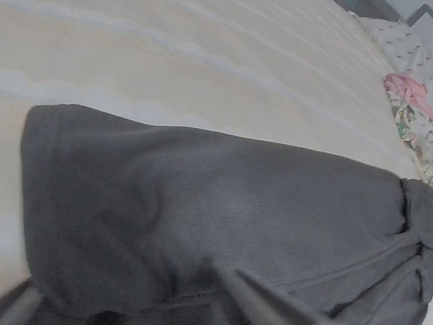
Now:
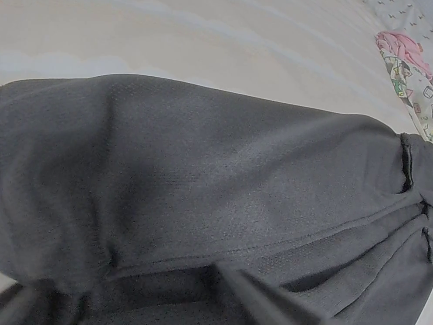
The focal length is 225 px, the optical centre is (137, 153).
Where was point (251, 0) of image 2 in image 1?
[274, 44]
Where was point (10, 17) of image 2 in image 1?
[56, 44]
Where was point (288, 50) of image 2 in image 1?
[306, 97]
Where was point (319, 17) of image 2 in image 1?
[333, 60]
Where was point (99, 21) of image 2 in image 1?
[143, 60]
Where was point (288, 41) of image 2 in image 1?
[306, 88]
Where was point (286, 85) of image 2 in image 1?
[304, 133]
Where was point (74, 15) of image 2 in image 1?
[118, 51]
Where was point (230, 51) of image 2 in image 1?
[257, 98]
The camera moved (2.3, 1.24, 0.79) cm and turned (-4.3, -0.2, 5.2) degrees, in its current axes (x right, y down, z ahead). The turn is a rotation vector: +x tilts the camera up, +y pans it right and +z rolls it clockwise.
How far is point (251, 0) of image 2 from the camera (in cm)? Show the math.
Same point in image 1: (274, 44)
Lens distortion: too large to triangulate
Estimated depth ≈ 21.0 cm
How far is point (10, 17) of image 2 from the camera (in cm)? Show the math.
Same point in image 1: (56, 44)
Lens distortion: too large to triangulate
Estimated depth ≈ 12.0 cm
